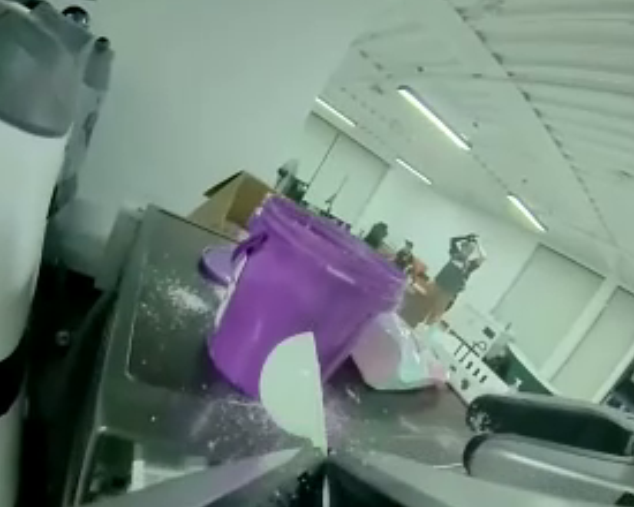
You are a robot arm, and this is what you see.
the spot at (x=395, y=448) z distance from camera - 35.0 cm.
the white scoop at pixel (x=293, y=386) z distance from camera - 13.7 cm.
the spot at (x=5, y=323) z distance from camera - 33.7 cm.
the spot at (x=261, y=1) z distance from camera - 129.1 cm.
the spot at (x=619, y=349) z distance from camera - 411.7 cm.
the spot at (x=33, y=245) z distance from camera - 37.3 cm.
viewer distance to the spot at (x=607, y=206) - 321.3 cm.
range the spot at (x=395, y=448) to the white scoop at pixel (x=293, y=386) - 28.4 cm.
